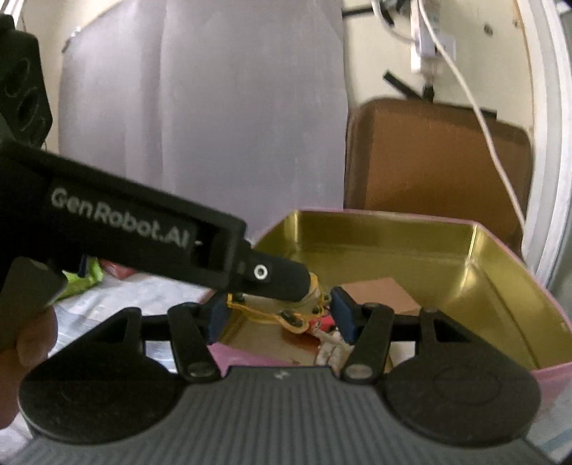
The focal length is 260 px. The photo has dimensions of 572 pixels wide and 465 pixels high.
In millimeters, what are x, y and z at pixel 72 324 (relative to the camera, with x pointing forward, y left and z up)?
(223, 243, -107)

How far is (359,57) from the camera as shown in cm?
34.9

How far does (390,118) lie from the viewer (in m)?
0.353

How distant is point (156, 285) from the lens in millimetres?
319

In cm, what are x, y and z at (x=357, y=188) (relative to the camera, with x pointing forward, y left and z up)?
(41.3, -12.5, 7.2)

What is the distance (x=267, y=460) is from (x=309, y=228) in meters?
0.389

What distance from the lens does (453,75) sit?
313 millimetres

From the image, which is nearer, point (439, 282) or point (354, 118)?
point (439, 282)

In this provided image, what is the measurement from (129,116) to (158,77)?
0.376ft

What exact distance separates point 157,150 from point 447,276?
0.576m

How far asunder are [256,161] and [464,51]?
0.440m

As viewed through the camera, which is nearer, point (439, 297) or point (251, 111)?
point (439, 297)

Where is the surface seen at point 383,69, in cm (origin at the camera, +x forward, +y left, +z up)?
(34.6, -16.8, 26.5)

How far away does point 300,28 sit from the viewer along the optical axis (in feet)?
1.140

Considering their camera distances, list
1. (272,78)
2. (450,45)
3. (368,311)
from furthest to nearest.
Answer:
(272,78) → (450,45) → (368,311)

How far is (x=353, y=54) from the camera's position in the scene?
35.0 cm

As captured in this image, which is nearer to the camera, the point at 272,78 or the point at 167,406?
the point at 167,406

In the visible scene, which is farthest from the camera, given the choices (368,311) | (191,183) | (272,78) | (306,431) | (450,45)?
(191,183)

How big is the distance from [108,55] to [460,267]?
0.847m

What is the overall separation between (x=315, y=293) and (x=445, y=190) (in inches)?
13.96

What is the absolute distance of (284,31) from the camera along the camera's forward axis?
35.5 centimetres

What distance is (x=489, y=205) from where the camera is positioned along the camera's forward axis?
0.349m

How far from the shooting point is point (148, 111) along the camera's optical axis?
1.519 feet
